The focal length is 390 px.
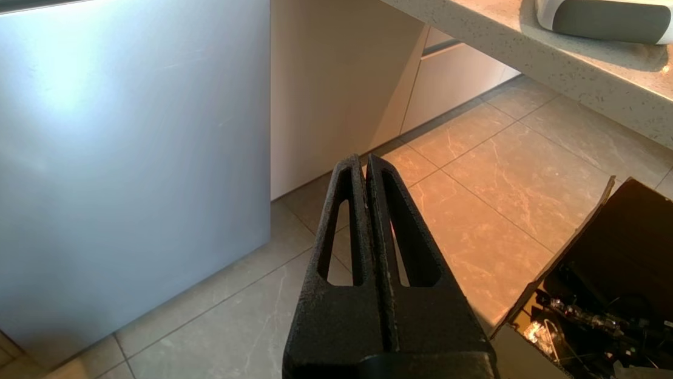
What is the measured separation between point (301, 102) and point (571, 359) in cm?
93.4

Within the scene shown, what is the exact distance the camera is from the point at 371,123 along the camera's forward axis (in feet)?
4.112

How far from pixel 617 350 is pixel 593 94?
832 mm

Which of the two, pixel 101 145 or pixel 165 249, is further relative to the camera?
pixel 165 249

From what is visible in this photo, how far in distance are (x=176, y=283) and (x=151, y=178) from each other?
0.358m

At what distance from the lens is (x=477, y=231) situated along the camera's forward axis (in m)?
1.261

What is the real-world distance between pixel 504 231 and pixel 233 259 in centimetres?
85.0

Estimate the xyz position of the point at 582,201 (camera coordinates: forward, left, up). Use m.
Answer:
(1.387, -0.871, -0.042)

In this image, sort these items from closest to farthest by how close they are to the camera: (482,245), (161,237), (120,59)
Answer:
(120,59), (161,237), (482,245)

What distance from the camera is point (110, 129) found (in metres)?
0.612

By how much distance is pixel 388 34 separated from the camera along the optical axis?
104.1cm

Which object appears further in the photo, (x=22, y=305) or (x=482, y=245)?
(x=482, y=245)

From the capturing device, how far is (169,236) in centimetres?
84.6

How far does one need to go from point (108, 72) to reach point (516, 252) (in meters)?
1.167

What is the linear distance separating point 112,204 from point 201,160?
0.178 meters

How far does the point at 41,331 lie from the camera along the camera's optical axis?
0.776 metres

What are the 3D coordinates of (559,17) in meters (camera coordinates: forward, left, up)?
(0.403, -0.233, 0.180)

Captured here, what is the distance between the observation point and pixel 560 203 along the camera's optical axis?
1370 millimetres

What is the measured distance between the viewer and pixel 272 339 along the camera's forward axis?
0.975m

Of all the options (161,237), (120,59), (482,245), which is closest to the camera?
(120,59)

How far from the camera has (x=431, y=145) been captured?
5.034ft

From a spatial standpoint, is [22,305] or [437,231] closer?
[22,305]

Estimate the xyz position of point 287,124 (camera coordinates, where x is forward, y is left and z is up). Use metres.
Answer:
(0.996, 0.127, 0.168)
